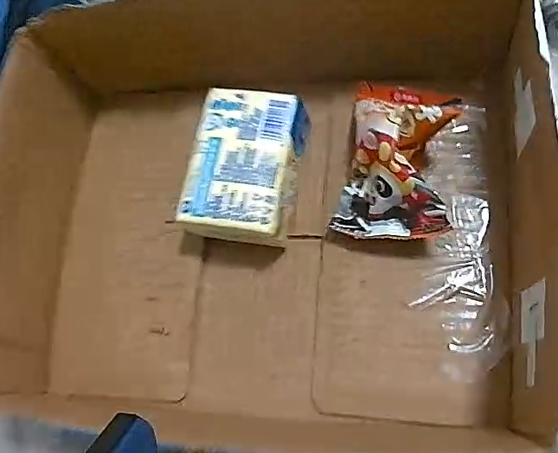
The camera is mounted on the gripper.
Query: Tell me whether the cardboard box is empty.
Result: No, it isn't empty.
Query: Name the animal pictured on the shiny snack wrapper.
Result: A panda.
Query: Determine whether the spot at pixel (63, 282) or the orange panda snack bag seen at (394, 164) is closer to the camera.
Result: The orange panda snack bag seen at (394, 164)
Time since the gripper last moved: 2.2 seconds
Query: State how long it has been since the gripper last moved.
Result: The gripper last moved 2.2 seconds ago.
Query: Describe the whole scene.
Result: An open cardboard box is seen from above with two items inside. On the left is a pale yellow carton with blue print and a barcode, and on the right is an orange, red and black snack packet. Clear tape runs along the box's bottom near the right side.
